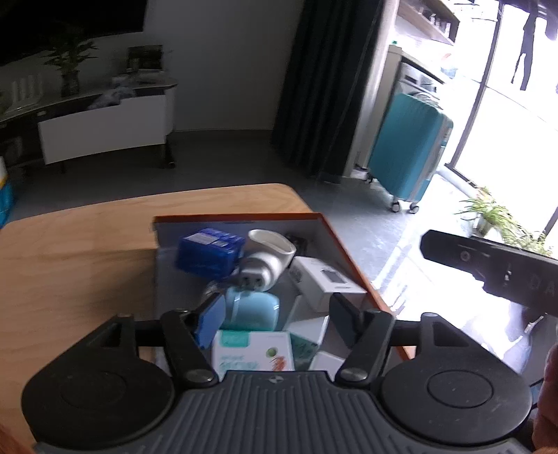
Query: Looking at this photo, is the bench near <77, 251> or the surface at <158, 200> farther from where the picture was taken?
Result: the surface at <158, 200>
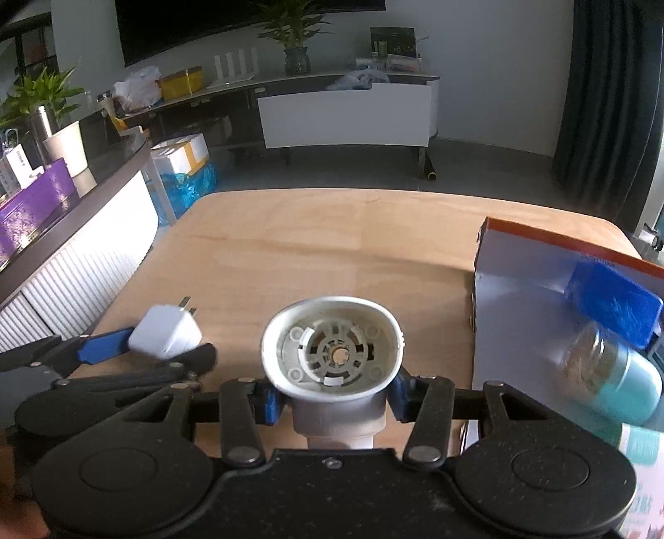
Query: Looking at this photo, is the surface at <82, 406> or the surface at <490, 315> farther from where the picture was taken?
Result: the surface at <490, 315>
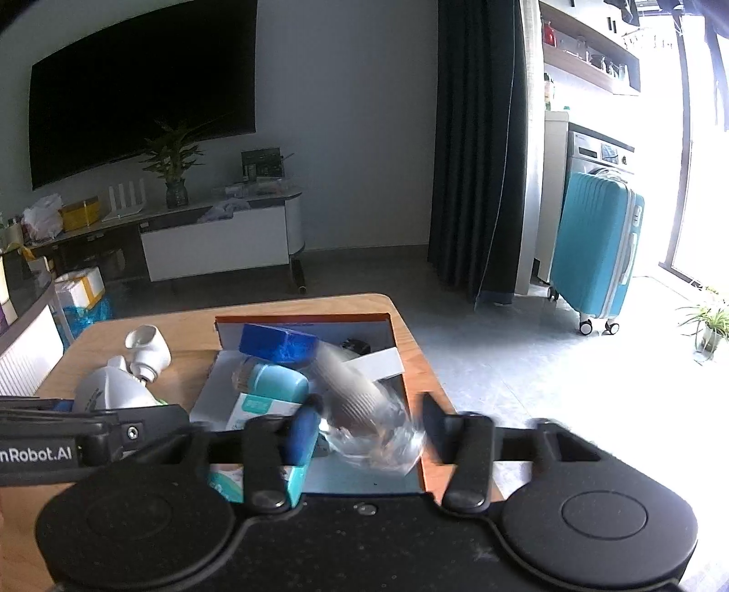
Query: Looking at this photo, is the teal suitcase near <597, 251> or the surface at <439, 257> farther from where the picture was taken?
Result: the surface at <439, 257>
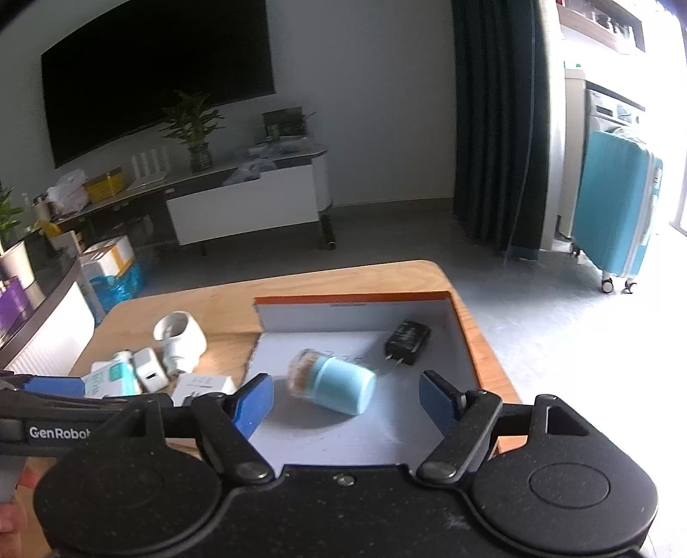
Query: Looking at this photo, is the light blue container near <335, 384> or the orange-rimmed box near <344, 318> farther from where the picture was taken?
Result: the orange-rimmed box
